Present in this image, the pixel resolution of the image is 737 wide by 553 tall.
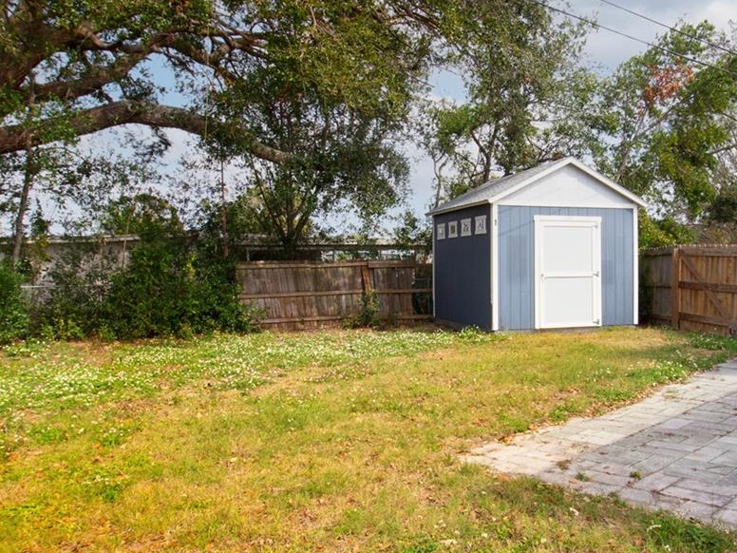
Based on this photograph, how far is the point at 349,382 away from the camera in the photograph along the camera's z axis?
7412 millimetres

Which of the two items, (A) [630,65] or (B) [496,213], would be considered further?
(A) [630,65]

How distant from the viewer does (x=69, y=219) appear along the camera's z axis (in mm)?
12623

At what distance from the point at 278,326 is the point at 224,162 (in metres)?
3.37

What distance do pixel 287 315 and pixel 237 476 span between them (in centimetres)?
879

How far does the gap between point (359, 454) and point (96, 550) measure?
1.71m

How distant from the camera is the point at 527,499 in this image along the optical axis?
143 inches

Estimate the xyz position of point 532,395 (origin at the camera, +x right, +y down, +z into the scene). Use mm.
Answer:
(1587, 1144, 6263)

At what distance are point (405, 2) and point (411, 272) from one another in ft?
17.3

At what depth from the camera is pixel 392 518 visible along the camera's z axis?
140 inches

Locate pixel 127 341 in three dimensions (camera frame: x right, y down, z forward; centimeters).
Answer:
(-368, 103, 1155)

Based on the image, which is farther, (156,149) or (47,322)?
(156,149)

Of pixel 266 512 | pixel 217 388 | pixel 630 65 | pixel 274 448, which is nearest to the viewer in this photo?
pixel 266 512

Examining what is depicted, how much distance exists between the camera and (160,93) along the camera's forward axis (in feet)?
42.9

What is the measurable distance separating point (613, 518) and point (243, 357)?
687 centimetres

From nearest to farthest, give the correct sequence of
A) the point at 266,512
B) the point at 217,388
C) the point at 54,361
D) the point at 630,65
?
the point at 266,512 < the point at 217,388 < the point at 54,361 < the point at 630,65

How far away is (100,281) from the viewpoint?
12077 mm

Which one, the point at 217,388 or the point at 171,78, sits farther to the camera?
the point at 171,78

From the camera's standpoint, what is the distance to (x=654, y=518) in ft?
10.5

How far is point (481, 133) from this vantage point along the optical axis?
55.8 feet

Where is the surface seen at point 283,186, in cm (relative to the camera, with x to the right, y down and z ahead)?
(-152, -173, 1343)

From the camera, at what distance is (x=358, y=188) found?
1358 cm

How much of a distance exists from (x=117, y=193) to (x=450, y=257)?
6211 mm
